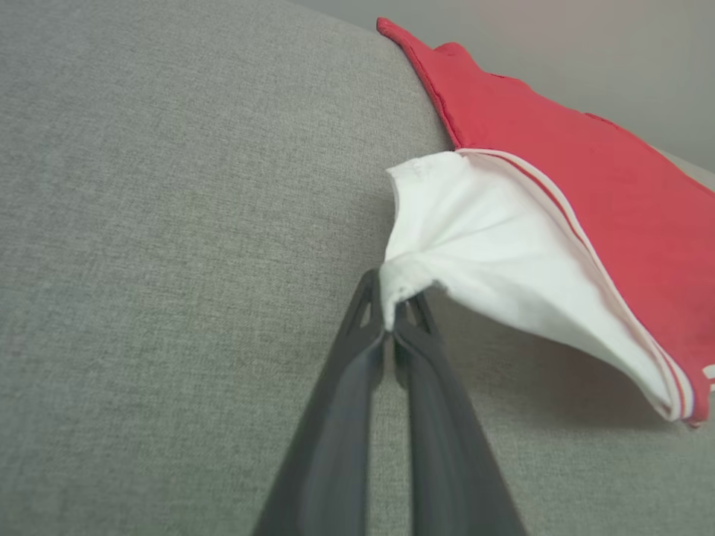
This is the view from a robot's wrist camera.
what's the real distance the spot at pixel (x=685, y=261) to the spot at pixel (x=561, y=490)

Approximately 0.207 metres.

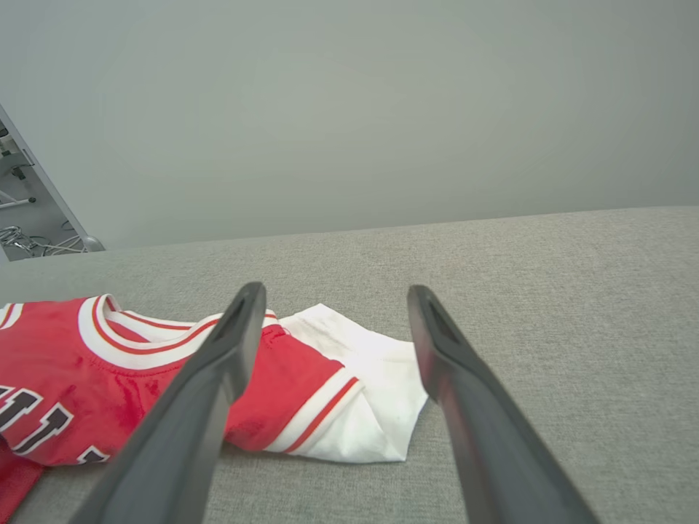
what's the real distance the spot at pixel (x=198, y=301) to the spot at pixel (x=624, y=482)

Approximately 0.309 metres.

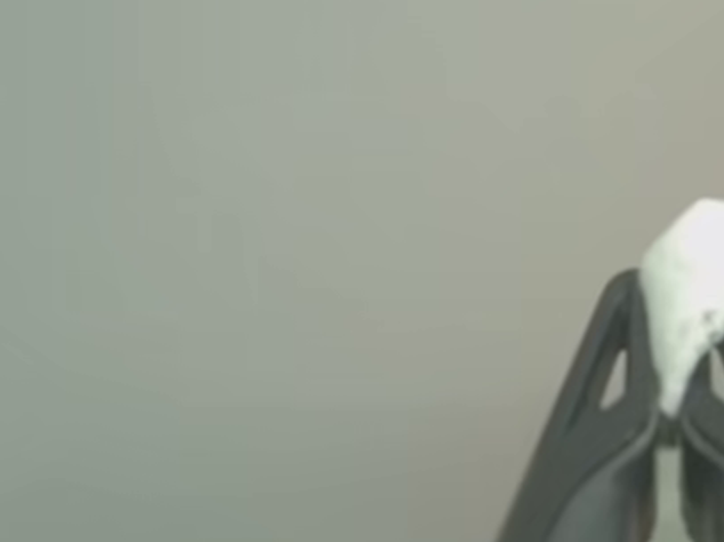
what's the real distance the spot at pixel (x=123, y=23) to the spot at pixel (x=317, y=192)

Approximately 0.088 metres.

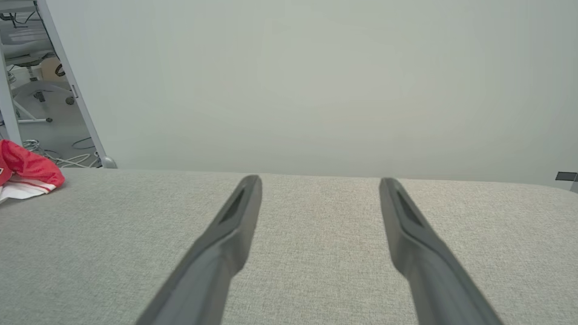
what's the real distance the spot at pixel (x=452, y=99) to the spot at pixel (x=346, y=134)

Approximately 0.224 metres.

